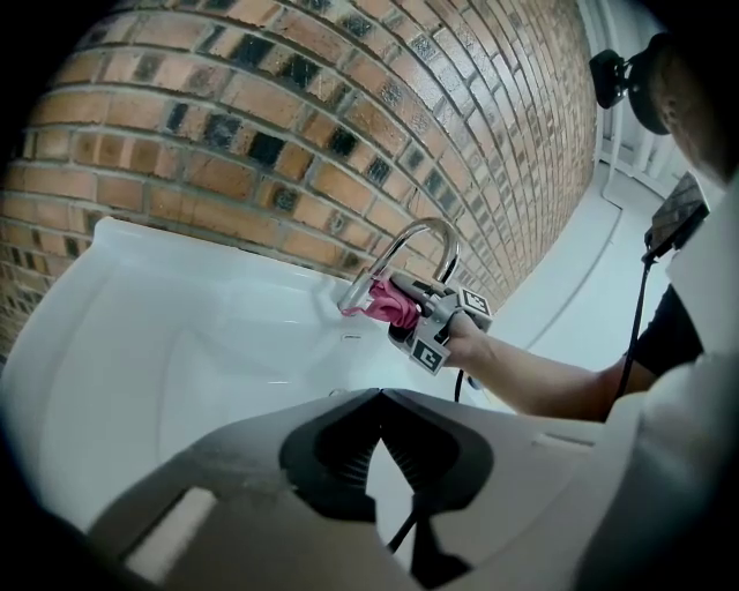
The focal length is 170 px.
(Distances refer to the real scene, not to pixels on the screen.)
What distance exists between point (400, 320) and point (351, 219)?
0.697 ft

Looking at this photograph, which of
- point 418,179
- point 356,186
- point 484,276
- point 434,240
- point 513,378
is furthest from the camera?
point 484,276

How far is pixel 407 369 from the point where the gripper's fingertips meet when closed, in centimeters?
41.9

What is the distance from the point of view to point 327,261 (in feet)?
1.191

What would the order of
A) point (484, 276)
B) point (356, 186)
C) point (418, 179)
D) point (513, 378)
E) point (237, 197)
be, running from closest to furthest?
point (513, 378) < point (237, 197) < point (356, 186) < point (418, 179) < point (484, 276)

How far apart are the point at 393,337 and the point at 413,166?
1.090 feet

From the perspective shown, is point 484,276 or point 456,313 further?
point 484,276

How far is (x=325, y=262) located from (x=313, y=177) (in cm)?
17.1

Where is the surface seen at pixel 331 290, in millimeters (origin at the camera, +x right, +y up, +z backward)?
(-92, 18, -383)

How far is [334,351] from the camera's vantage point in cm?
34.0

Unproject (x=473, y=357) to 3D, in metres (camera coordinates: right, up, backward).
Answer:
(0.139, -0.081, -0.214)

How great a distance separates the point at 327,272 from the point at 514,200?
669 mm

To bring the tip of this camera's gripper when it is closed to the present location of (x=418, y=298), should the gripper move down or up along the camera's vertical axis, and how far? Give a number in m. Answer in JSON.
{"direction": "up", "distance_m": 0.054}

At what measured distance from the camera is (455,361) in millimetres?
227

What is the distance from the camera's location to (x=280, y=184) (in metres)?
0.226

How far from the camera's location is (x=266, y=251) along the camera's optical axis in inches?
11.36

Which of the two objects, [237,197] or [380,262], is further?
[380,262]

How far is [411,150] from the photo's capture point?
26.5 centimetres

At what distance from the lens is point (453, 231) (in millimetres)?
223

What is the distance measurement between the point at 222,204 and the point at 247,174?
0.062 metres

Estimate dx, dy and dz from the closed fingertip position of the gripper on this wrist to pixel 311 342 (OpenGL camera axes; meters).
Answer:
(-0.125, -0.030, -0.204)

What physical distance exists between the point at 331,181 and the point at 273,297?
9.02 inches

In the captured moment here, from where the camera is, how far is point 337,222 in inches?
12.35

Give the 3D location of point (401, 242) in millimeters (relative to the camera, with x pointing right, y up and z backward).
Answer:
(52, 102, -309)

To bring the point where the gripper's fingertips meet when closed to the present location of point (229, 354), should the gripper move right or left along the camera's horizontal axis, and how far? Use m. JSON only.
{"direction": "left", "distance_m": 0.237}

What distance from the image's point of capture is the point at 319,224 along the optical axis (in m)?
0.301
